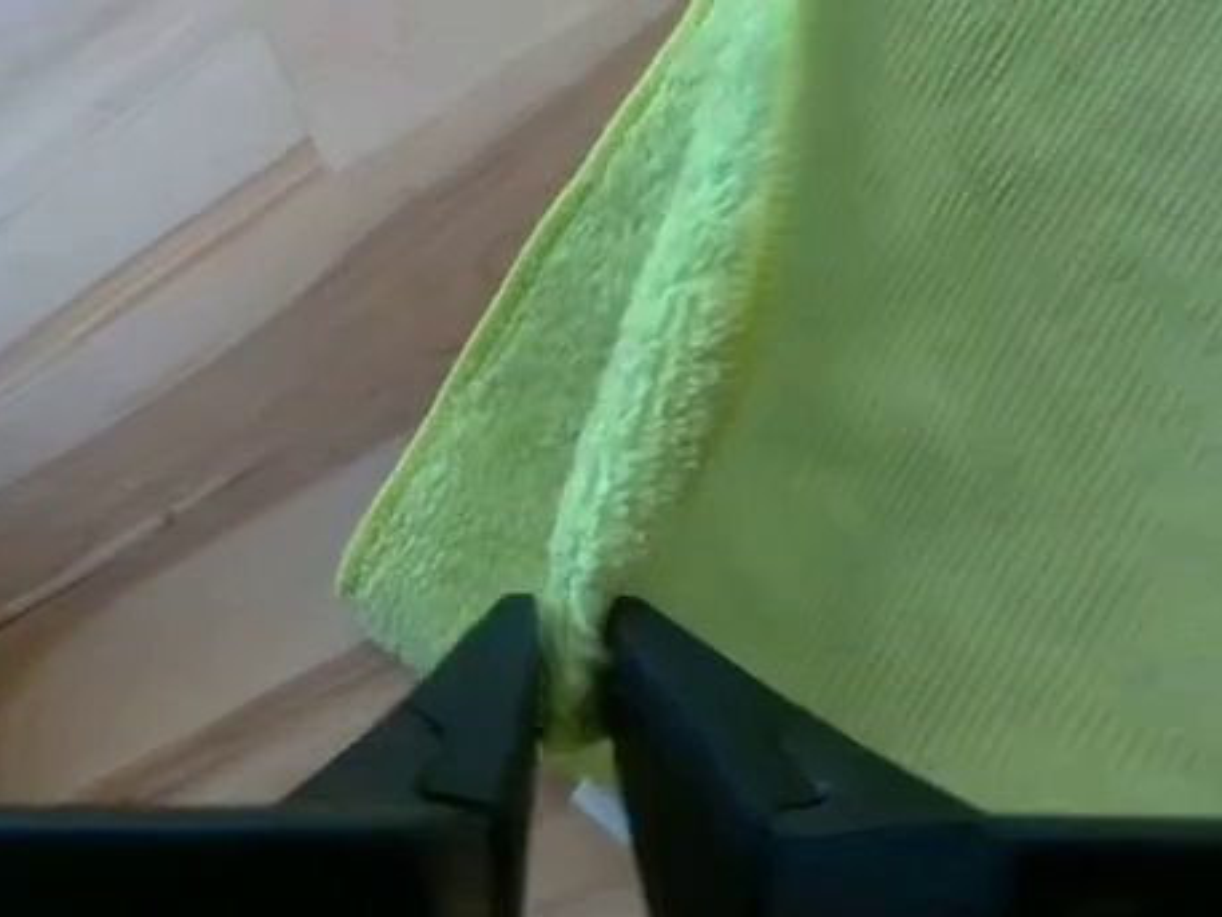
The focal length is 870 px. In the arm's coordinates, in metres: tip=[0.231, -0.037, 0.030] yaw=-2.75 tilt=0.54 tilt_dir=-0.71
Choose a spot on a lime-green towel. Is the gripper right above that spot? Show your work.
Lime-green towel: at (902, 391)
Going straight down, the gripper lands at: (587, 640)
Offset right in the image ≈ 0.045 m
Offset up in the image ≈ 0.039 m
Image right, in the arm's axes = (cos(yaw), sin(yaw)) = (cos(-2.75), sin(-2.75)) = (-0.924, -0.382)
Image up, in the arm's axes = (-sin(yaw), cos(yaw)) = (0.382, -0.924)
Move = offset right × image right + offset up × image up = 0.045 × (-0.924, -0.382) + 0.039 × (0.382, -0.924) = (-0.027, -0.053) m
Goal = tip + move = (0.231, -0.037) + (-0.027, -0.053) = (0.204, -0.090) m
Length of the move = √((-0.027)² + (-0.053)²) = 0.059 m
Lined up (within 0.02 m)? 0.059 ≥ 0.02, so no
